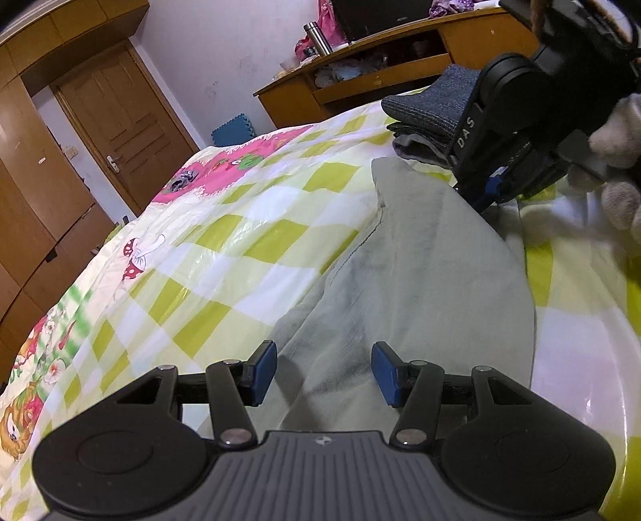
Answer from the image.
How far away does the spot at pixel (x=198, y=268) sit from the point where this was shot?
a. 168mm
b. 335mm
b
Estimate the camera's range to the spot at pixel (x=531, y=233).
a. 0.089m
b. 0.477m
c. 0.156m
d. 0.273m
c
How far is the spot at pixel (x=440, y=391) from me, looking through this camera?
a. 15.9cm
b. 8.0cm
b
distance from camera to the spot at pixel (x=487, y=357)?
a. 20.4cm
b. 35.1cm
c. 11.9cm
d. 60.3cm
c
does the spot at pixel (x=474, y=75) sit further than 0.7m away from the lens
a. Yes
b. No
b
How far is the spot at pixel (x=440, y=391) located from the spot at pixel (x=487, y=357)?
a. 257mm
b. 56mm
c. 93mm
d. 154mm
b
